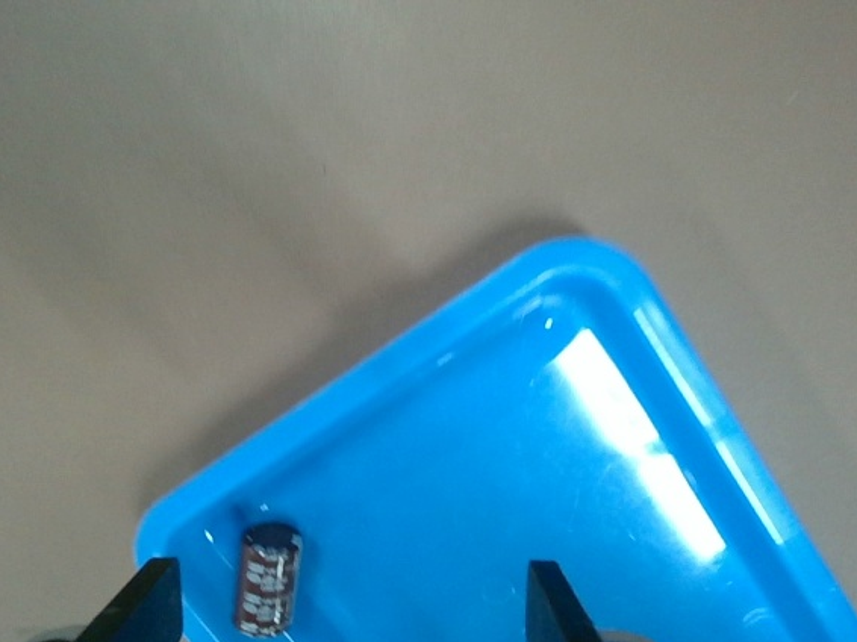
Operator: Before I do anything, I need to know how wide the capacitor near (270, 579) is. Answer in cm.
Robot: 2.7 centimetres
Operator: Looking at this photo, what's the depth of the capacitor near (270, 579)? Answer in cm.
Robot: 26.9 centimetres
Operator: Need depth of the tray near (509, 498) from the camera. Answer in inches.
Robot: 11.1 inches
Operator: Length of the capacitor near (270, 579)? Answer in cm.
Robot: 5.2 centimetres
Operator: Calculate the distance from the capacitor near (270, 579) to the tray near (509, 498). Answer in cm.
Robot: 11.8 centimetres
